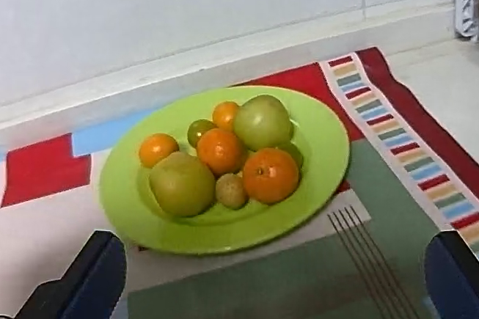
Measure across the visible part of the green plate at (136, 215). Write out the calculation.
True span ≈ 21.7 cm
Edges: (101, 201), (348, 139)
Span in the image = √((348 − 101)² + (201 − 139)²) = 255 px
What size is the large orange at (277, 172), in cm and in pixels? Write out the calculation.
True span ≈ 4.2 cm
Edges: (244, 184), (297, 166)
Span in the image = √((297 − 244)² + (184 − 166)²) = 56 px
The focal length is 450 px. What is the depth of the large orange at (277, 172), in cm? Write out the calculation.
Distance from the camera = focal length × true span ÷ span in the image = 450 × 4.2 ÷ 56 = 33.8 cm
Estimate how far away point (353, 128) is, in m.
0.42
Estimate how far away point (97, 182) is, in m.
0.41
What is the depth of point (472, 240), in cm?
29.0
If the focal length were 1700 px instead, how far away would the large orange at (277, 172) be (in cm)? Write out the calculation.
Distance from the camera = focal length × true span ÷ span in the image = 1700 × 4.2 ÷ 56 = 127.5 cm
